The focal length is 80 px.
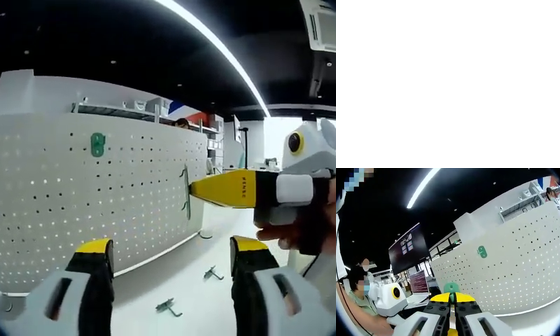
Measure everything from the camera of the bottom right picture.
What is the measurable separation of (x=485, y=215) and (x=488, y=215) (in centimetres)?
12.8

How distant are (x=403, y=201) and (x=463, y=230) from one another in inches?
88.03

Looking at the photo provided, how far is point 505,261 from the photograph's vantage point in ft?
0.733

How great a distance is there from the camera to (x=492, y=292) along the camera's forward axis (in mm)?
263

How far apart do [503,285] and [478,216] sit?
9.360ft

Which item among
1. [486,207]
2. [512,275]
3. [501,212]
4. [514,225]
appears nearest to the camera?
[514,225]

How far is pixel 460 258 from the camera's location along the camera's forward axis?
0.348 metres

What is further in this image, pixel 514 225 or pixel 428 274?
pixel 428 274

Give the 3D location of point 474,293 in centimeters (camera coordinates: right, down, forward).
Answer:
(11.8, 18.7, 32.1)

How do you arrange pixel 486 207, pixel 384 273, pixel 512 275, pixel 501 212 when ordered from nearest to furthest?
pixel 512 275, pixel 501 212, pixel 486 207, pixel 384 273

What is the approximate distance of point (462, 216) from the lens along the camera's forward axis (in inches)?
113.32

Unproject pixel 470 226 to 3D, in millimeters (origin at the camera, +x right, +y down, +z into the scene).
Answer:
(787, -880, 2709)

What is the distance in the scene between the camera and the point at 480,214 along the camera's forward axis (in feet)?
8.188

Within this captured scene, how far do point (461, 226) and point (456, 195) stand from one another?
122.8 centimetres

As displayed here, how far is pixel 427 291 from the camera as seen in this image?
0.680 meters

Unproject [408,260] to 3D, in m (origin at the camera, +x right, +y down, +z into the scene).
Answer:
(-0.379, 0.078, 0.724)

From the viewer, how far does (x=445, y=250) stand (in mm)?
4558

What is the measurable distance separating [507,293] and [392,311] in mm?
353

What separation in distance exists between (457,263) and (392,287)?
0.284 m

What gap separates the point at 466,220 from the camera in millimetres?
2792

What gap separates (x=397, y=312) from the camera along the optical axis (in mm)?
109

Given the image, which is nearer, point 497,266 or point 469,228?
point 497,266

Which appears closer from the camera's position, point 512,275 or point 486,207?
point 512,275
